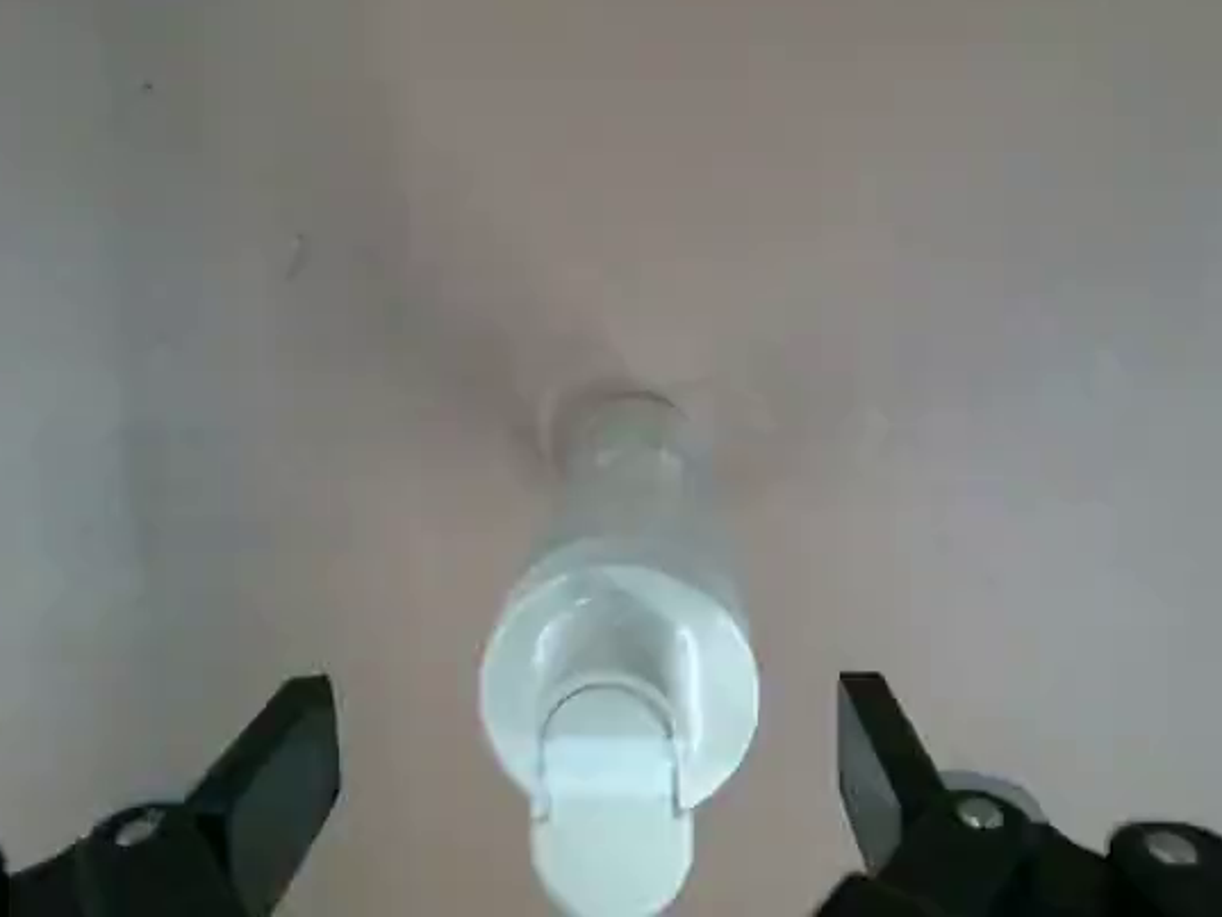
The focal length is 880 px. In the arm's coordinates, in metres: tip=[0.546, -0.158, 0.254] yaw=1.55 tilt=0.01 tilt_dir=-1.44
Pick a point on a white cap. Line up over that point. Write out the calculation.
White cap: pixel (611, 838)
Spot straight below the gripper: (595, 674)
Gap right in the picture ≈ 0.003 m
Gap up in the picture ≈ -0.028 m
Picture right, in the arm's axes = (cos(yaw), sin(yaw)) = (cos(1.55), sin(1.55)) = (0.021, 1.000)
Picture up, in the arm's axes = (-sin(yaw), cos(yaw)) = (-1.000, 0.021)
Move = gap right * picture right + gap up * picture up = 0.003 * (0.021, 1.000) + (-0.028) * (-1.000, 0.021) = (0.028, 0.002) m
New position = tip + move = (0.546, -0.158) + (0.028, 0.002) = (0.574, -0.156) m
Distance to move = sqrt(0.028^2 + 0.002^2) = 0.028 m
Lined up before moving (within 0.02 m)? 0.028 >= 0.02, so no
